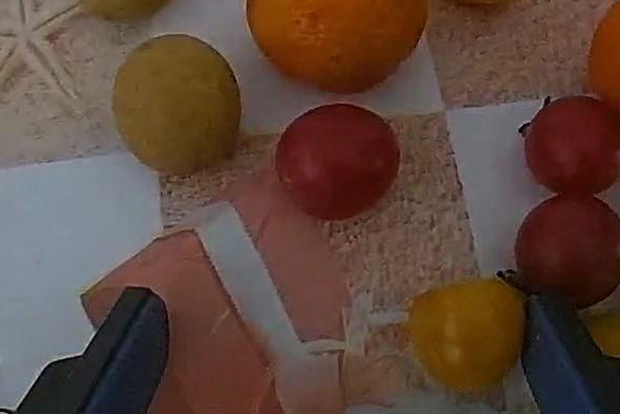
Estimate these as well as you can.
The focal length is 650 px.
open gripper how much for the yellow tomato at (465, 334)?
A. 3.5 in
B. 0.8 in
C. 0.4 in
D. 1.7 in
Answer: B.
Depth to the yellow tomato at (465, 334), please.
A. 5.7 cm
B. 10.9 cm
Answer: B.
